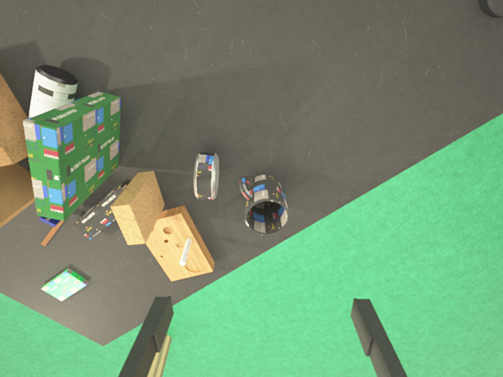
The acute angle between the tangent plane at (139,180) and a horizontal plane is 90 degrees.
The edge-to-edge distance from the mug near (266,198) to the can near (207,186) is 4 cm.
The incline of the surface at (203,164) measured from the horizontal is 56 degrees.
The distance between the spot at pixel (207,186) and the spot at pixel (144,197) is 12 cm.
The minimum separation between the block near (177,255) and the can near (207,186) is 7 cm.
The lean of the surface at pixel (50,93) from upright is 72 degrees.
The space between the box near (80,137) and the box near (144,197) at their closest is 4 cm.
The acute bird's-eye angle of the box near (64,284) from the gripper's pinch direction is 35 degrees.
